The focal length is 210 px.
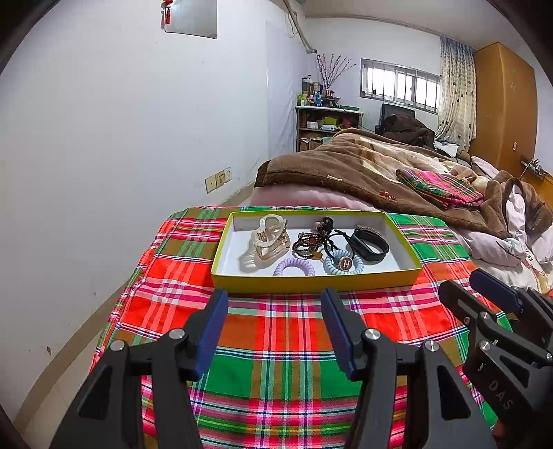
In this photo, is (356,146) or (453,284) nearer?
(453,284)

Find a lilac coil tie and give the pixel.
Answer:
(294, 268)

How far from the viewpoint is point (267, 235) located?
30.1cm

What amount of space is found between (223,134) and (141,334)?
1255 millimetres

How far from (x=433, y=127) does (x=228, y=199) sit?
2450 mm

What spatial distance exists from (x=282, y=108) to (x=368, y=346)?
2130 millimetres

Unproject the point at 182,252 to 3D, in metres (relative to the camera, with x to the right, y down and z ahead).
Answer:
(-0.145, 0.022, 0.320)

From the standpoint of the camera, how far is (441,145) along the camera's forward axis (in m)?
1.683

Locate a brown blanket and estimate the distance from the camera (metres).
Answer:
(363, 166), 0.667 metres

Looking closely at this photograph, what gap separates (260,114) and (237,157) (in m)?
0.451

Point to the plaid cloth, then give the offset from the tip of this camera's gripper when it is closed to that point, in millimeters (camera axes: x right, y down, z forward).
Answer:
[277,345], offset (4, 76, 70)

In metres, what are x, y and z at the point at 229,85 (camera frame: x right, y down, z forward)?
(-0.274, -0.959, 1.064)

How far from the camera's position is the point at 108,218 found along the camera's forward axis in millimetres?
668

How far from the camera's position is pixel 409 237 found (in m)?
0.340

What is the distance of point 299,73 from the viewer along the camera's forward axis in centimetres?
184.7

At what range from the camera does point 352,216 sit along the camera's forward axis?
35.9cm

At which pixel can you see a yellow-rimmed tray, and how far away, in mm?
(311,278), 237 mm

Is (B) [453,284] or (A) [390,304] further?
(A) [390,304]

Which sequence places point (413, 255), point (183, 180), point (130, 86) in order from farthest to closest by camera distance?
point (183, 180) > point (130, 86) > point (413, 255)

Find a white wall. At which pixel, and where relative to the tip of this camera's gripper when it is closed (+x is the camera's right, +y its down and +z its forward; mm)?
[104,155], offset (-642, -348, 442)

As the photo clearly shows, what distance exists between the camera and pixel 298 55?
172.1cm

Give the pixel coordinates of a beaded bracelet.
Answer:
(306, 242)

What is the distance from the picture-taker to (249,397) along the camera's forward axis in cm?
15.4
